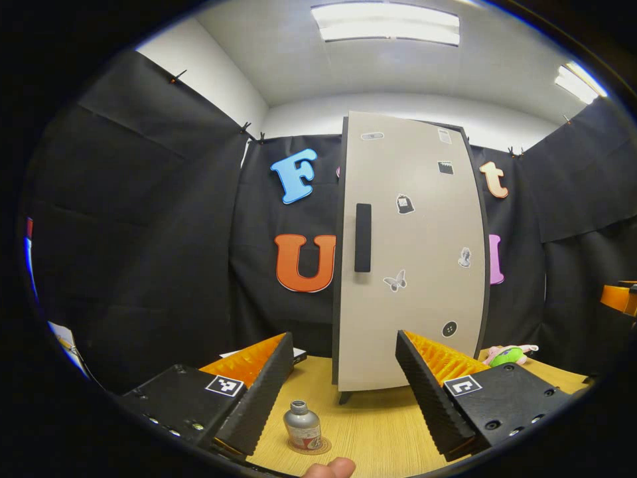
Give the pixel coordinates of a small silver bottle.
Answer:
[302, 426]

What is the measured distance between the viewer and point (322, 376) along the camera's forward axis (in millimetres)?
611

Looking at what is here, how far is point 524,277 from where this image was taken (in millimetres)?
699

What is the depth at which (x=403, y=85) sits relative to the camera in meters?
1.478

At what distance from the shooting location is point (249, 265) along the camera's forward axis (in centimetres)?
95.4

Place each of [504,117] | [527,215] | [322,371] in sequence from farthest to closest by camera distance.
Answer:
[504,117], [527,215], [322,371]

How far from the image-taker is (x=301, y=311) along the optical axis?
0.860 meters

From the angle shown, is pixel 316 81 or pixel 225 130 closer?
pixel 225 130

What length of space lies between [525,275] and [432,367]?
119.2 cm

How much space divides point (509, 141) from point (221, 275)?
248.6 centimetres

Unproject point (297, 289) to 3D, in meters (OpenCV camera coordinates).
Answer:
(-0.094, 0.245, 0.884)

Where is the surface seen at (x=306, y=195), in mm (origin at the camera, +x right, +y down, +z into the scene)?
(-61, -242, 1028)

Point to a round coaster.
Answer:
(322,449)

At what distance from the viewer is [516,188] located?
0.795m

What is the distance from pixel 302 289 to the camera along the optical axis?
0.880m

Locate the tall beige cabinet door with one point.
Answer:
[415, 266]

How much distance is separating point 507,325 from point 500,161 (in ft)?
3.614

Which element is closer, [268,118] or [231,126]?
[231,126]

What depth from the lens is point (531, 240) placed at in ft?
2.348

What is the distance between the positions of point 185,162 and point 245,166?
39.9 cm
